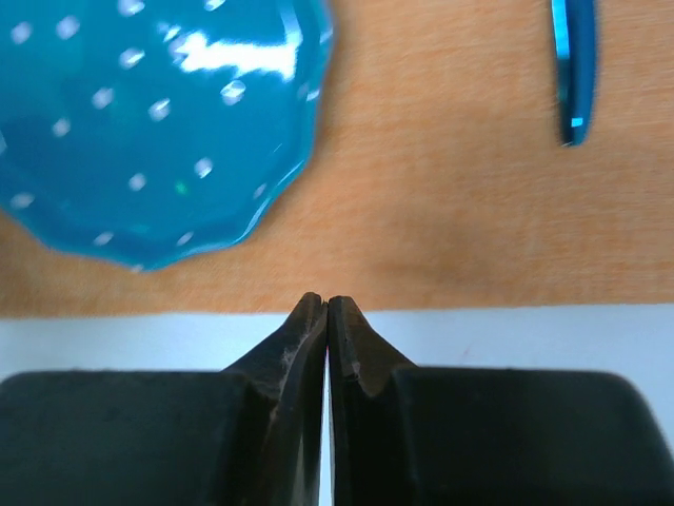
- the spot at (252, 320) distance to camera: 0.23 m
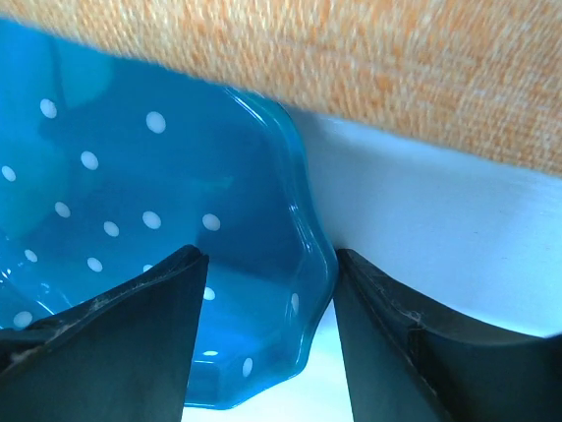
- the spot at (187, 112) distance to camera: 0.13 m
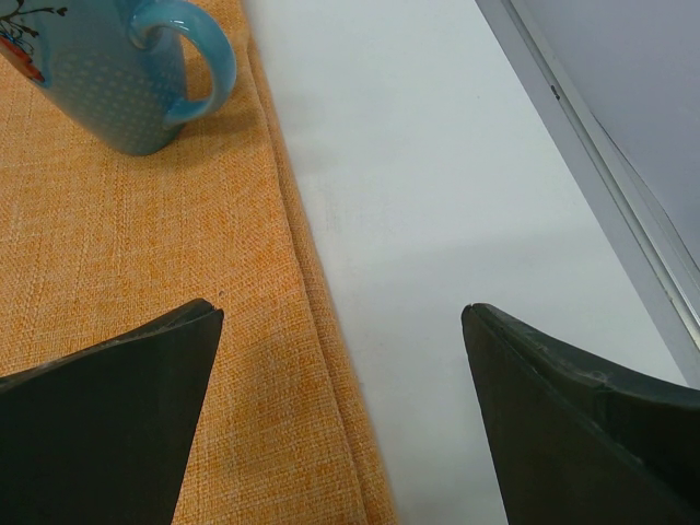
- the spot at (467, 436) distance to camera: 0.18 m
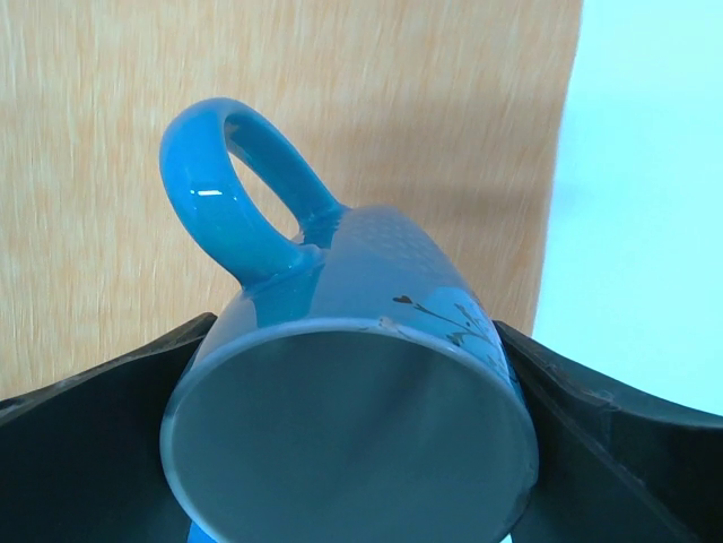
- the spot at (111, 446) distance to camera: 0.08 m
